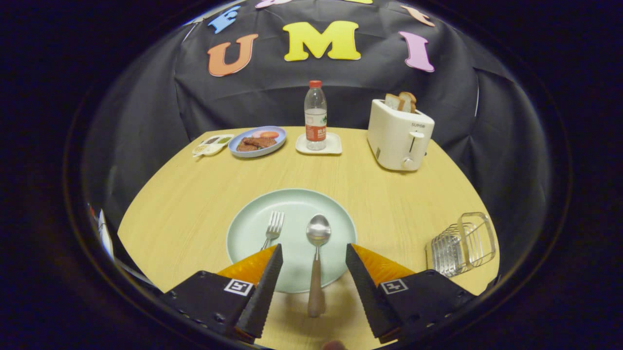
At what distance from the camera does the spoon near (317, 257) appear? ~20.2 cm
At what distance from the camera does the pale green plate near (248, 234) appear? ~23.2 cm
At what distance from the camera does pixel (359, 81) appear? ~54.2 cm
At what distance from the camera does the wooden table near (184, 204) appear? ~28.0 cm
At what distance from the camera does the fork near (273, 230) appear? ~24.1 cm
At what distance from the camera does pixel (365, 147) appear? ~48.4 cm
